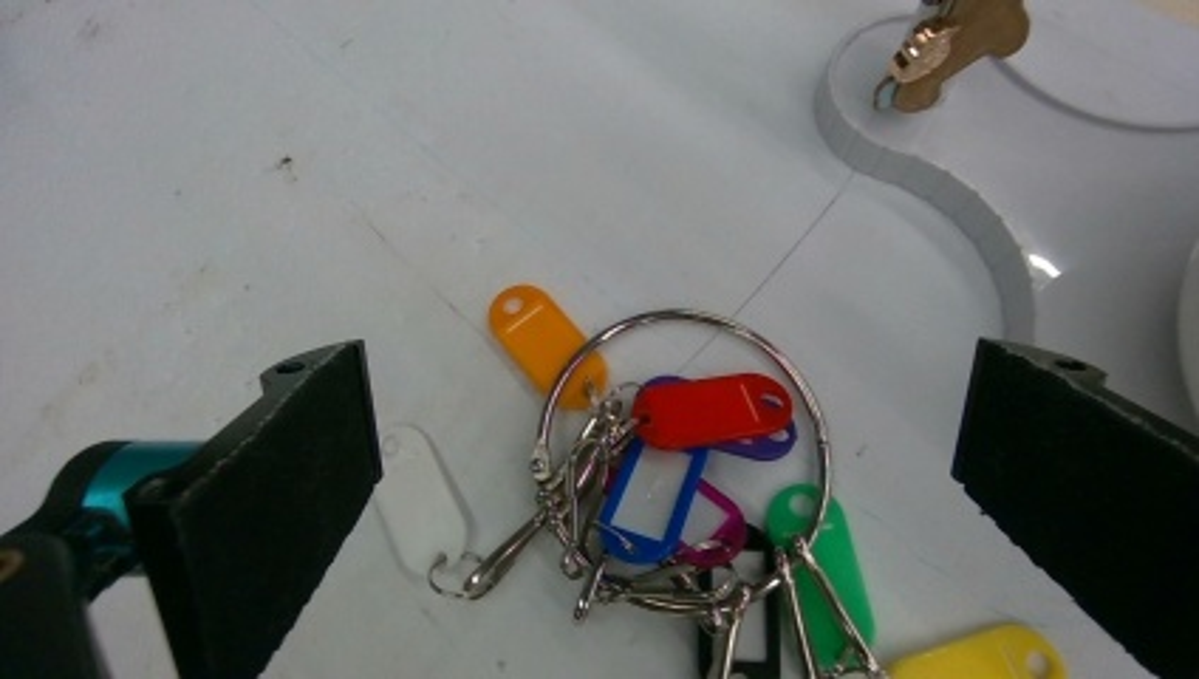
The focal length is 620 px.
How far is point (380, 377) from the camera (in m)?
0.202
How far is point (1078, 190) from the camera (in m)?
0.182
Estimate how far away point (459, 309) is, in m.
0.207
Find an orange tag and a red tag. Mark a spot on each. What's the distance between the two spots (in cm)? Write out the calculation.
Orange tag: pixel (535, 332), depth ≈ 19.9 cm
Red tag: pixel (697, 414), depth ≈ 17.5 cm
Gap across the image ≈ 5.4 cm
Depth gap = 19.9 − 17.5 = 2.4 cm
Straight-line distance = √(gap across the image² + depth gap²) = √(5.4² + 2.4²) = 5.9 cm
